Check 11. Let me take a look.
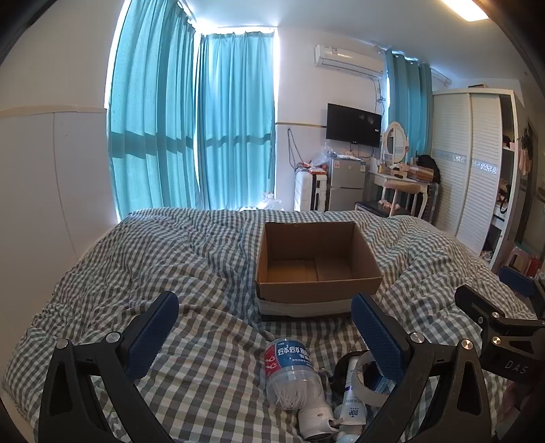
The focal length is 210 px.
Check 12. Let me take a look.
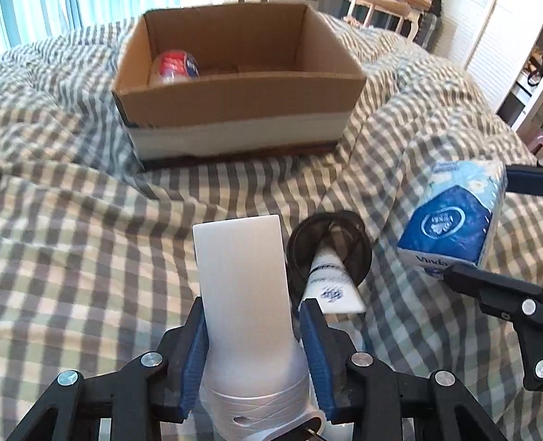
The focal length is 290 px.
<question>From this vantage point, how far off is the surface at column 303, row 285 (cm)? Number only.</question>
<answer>20.0</answer>
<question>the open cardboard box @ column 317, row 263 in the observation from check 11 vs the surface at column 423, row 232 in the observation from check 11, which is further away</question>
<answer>surface at column 423, row 232 in the observation from check 11</answer>
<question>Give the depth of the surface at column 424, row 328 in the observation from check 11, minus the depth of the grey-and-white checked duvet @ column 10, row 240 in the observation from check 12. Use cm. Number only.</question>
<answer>12.8</answer>
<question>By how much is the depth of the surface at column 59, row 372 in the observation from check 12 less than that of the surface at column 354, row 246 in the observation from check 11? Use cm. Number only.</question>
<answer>37.1</answer>
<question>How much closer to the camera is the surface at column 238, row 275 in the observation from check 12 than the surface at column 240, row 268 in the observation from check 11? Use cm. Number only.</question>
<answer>41.5</answer>
